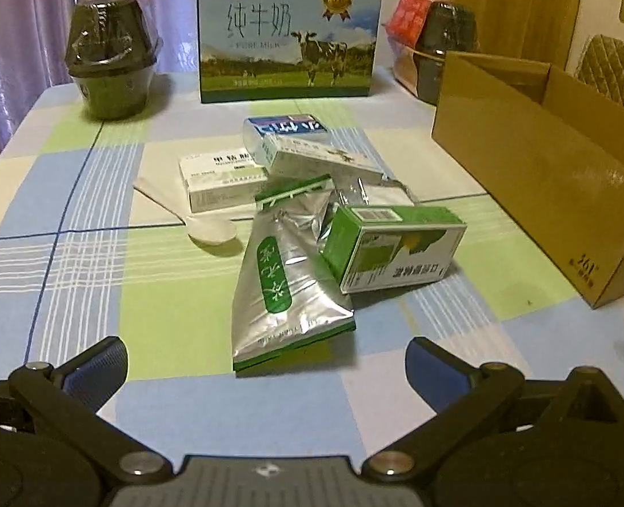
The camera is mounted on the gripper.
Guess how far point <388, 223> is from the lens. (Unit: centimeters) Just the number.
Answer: 29.1
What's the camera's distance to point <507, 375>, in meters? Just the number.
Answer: 0.091
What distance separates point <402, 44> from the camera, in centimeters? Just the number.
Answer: 65.3
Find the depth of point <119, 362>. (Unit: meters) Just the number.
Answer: 0.125
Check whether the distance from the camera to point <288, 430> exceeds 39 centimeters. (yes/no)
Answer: no
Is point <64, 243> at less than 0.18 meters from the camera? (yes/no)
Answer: no
